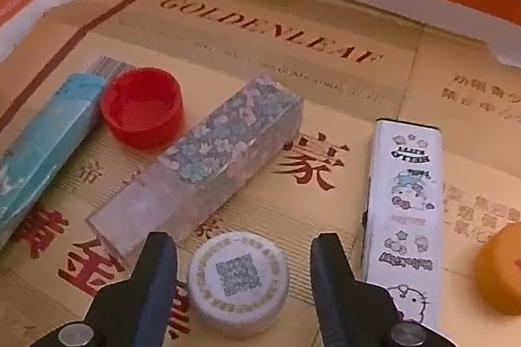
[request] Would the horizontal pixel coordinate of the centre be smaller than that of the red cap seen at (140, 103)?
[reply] no
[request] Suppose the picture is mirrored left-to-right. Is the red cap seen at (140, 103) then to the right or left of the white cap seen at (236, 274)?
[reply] right
